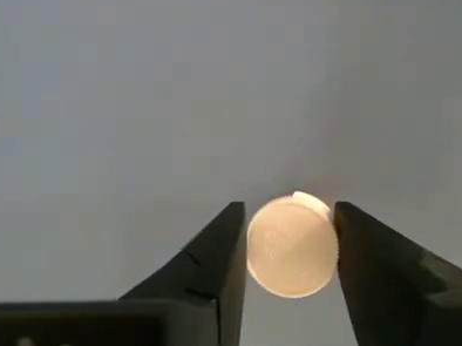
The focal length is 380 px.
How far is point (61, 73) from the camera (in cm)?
17.1
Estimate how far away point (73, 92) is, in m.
0.170
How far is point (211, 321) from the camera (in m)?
0.055
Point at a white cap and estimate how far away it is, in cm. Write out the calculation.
Position in the image: (293, 243)
Opposite edges: (293, 195), (293, 297)
Apparent size = 297 - 195 = 102 px
Actual size ≈ 2.7 cm
Depth = focal length × actual size / apparent size = 380 × 2.7 / 102 = 10.1 cm
